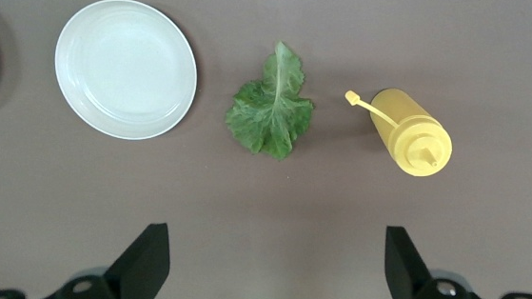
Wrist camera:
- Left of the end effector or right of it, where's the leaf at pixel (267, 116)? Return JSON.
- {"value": "left"}
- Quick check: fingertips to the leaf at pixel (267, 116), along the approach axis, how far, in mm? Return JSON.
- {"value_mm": 370}
